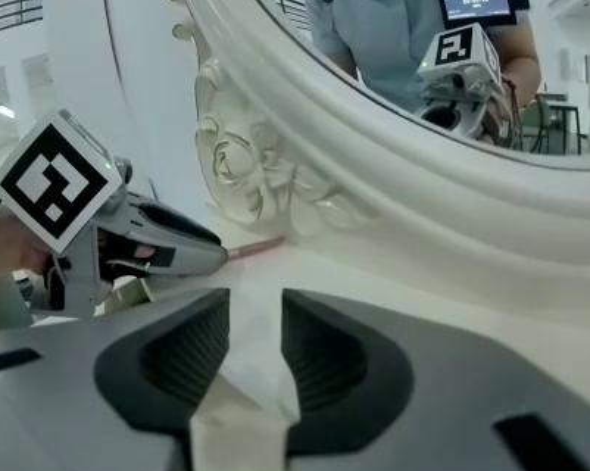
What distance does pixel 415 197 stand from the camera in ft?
0.455

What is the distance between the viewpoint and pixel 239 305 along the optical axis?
186mm

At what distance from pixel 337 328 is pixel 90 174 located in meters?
0.141

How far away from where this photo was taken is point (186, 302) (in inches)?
3.57

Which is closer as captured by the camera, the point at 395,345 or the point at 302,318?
the point at 395,345

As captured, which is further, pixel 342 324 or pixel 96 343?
pixel 342 324

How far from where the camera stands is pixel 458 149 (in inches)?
4.24

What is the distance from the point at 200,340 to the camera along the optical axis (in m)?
0.091

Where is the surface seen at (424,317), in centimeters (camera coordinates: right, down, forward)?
(9.8, 6.4, 16.3)

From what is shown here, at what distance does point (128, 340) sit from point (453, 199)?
16.7cm

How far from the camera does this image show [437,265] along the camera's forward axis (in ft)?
0.530

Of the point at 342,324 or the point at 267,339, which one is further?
the point at 267,339

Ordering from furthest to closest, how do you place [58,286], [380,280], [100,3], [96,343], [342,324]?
[100,3]
[380,280]
[58,286]
[342,324]
[96,343]

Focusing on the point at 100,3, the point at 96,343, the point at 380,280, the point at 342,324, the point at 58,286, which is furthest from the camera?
the point at 100,3

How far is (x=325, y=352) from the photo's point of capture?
0.291 ft

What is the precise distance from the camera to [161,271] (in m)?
0.171

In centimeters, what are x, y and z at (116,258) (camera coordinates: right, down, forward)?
(-14.0, 2.6, 14.7)

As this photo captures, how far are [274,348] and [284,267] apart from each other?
0.082 meters

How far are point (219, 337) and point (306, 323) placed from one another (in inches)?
1.81

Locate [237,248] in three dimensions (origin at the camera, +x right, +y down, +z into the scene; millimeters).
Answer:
(-61, 15, 235)

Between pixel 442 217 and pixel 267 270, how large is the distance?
15.3 cm

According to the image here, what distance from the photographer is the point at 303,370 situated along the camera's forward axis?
108 millimetres

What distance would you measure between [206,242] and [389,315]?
0.156m
